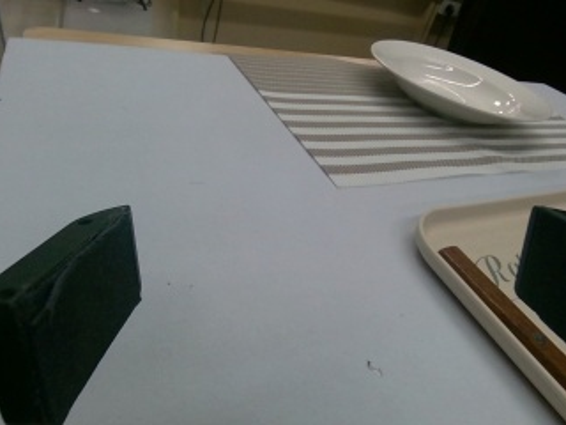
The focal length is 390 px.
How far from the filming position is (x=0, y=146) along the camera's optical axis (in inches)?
8.81

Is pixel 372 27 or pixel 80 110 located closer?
pixel 80 110

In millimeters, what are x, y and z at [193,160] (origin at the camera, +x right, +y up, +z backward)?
(-59, 34, -254)

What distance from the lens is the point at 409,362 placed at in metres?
0.170

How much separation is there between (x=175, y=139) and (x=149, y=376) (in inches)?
6.68

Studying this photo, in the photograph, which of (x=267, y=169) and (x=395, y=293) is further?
(x=267, y=169)

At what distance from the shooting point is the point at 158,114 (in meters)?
0.289

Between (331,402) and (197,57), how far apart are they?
357 millimetres

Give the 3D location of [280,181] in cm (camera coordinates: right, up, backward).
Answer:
(-0.2, 2.1, -25.7)

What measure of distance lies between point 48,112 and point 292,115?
0.606ft

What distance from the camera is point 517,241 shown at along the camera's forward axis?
0.258 meters

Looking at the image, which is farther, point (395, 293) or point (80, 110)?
point (80, 110)

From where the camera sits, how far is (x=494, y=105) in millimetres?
458

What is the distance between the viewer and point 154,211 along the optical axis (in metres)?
0.209

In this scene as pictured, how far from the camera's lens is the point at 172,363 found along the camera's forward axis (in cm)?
14.8

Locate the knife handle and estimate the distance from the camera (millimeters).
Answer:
[522, 337], 178 millimeters

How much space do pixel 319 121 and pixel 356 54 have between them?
1.781m

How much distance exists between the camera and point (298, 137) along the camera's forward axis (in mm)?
310
